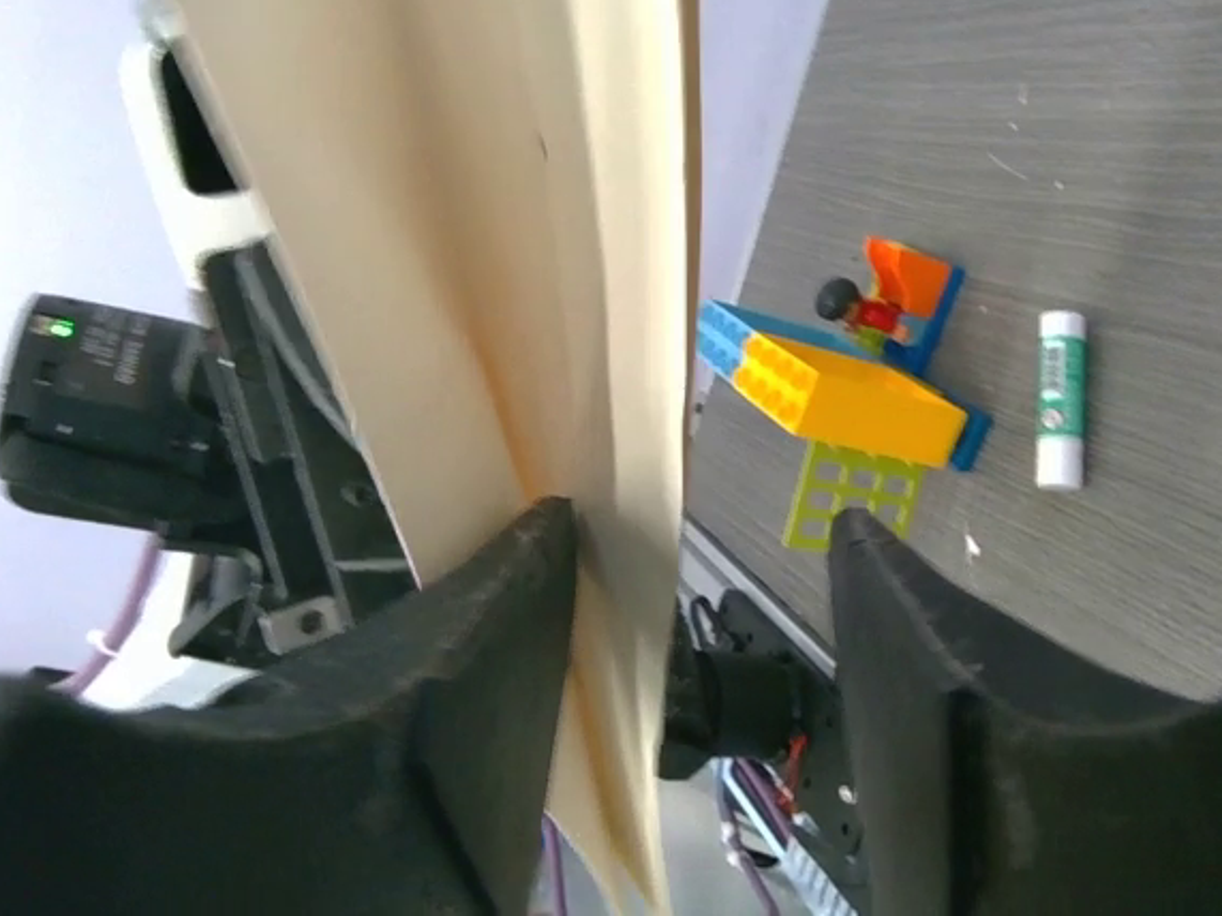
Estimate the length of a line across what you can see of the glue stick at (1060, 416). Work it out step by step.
True size ≈ 8.2 cm
Endpoints: (1058, 489), (1063, 311)
Apparent size = √((1063 - 1058)² + (489 - 311)²) = 178 px
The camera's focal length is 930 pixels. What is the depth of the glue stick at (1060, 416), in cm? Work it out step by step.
Depth = focal length × true size / apparent size = 930 × 8.2 / 178 = 42.8 cm
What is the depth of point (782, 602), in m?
0.608
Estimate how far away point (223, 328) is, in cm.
20.7
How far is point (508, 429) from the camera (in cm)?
15.1
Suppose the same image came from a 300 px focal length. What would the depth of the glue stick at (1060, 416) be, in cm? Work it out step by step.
Depth = focal length × true size / apparent size = 300 × 8.2 / 178 = 13.8 cm
